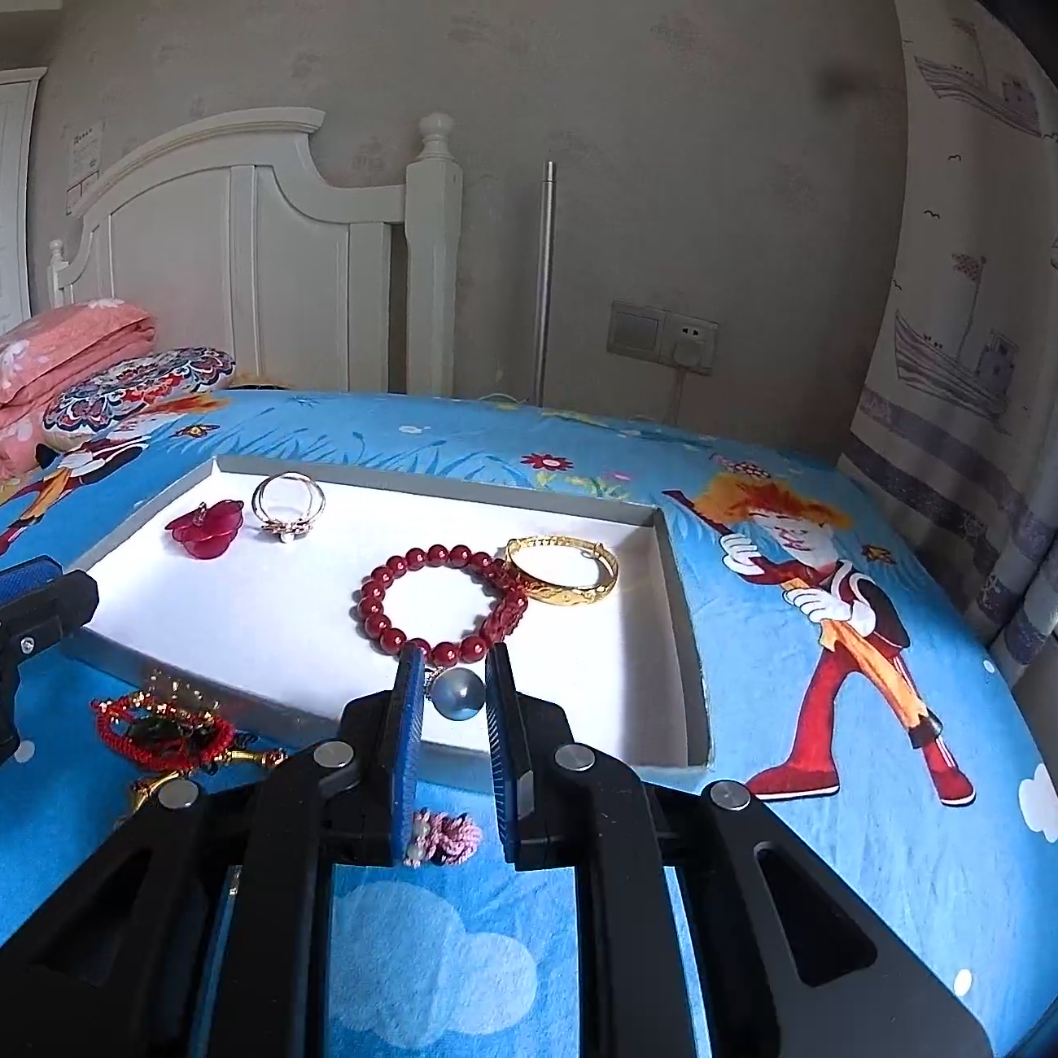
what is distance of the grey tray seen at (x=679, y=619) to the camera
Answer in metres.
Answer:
0.202 m
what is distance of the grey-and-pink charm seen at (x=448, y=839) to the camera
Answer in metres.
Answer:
0.134 m
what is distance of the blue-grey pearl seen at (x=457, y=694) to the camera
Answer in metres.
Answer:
0.114 m
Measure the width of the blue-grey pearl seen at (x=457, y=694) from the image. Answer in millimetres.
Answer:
13 mm
